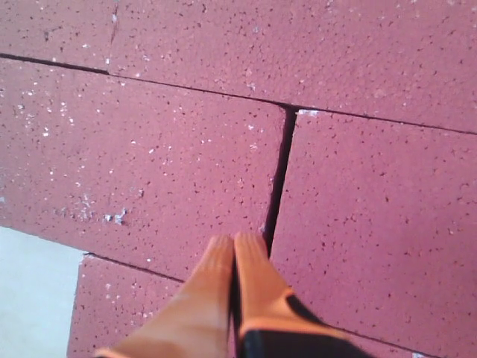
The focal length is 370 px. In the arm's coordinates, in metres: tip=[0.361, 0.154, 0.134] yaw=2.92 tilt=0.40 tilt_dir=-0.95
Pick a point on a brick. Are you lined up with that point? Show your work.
Brick: at (375, 246)
Going straight down, the gripper lands at: (284, 202)
Offset right in the picture ≈ 0.051 m
Offset up in the picture ≈ -0.020 m
Picture right, in the arm's axes = (cos(yaw), sin(yaw)) = (cos(2.92), sin(2.92)) = (-0.976, 0.220)
Picture up, in the arm's axes = (-sin(yaw), cos(yaw)) = (-0.220, -0.976)
Move = offset right * picture right + offset up * picture up = 0.051 * (-0.976, 0.220) + (-0.020) * (-0.220, -0.976) = (-0.045, 0.031) m
New position = tip + move = (0.361, 0.154) + (-0.045, 0.031) = (0.316, 0.185) m
Distance to move = sqrt((-0.045)^2 + 0.031^2) = 0.055 m
Lined up (within 0.02 m)? 0.055 >= 0.02, so no
